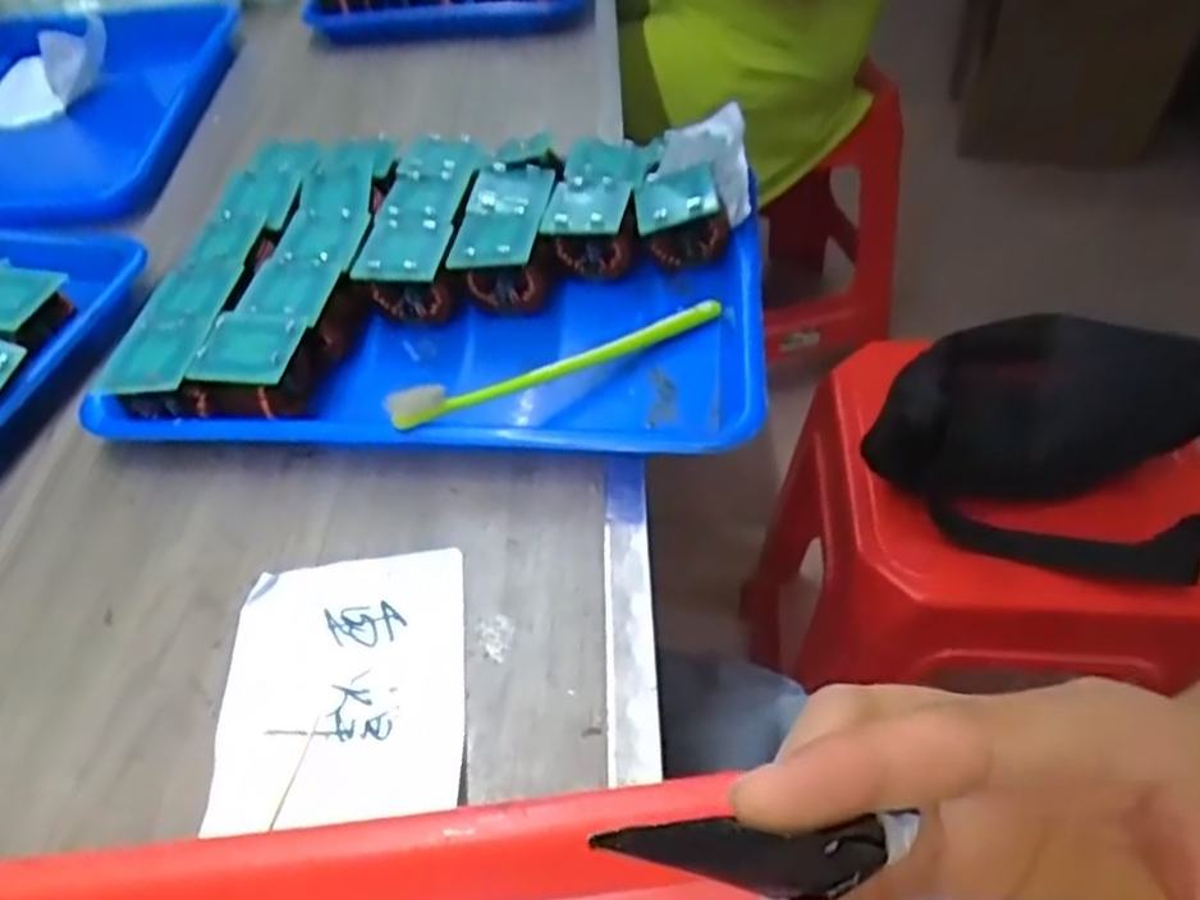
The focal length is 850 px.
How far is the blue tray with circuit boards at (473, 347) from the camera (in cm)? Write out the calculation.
Edges: (78, 422), (759, 246)
Actual size ≈ 39.7 cm
Size in the image = √((759 − 78)² + (422 − 246)²) = 703 px
Depth = focal length × actual size / size in the image = 850 × 39.7 / 703 = 48.0 cm
